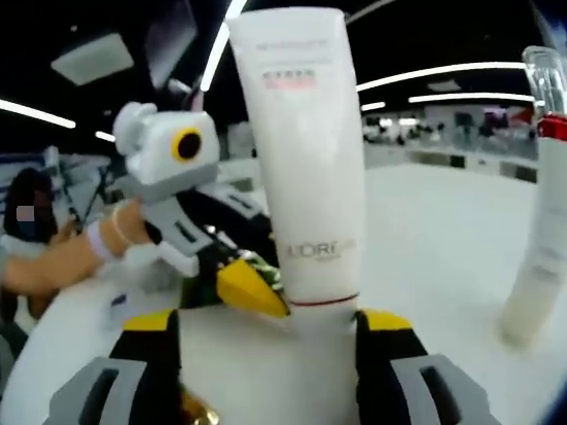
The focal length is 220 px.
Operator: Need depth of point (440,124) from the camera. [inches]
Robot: 143.9 in
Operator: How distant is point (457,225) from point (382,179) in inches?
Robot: 14.4 in
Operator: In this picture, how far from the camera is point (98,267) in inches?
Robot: 7.7 in
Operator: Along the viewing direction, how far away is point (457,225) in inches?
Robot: 8.7 in
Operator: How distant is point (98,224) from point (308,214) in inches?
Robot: 9.7 in
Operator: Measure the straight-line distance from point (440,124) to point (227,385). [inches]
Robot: 215.3 in
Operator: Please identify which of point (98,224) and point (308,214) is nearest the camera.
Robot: Point (308,214)
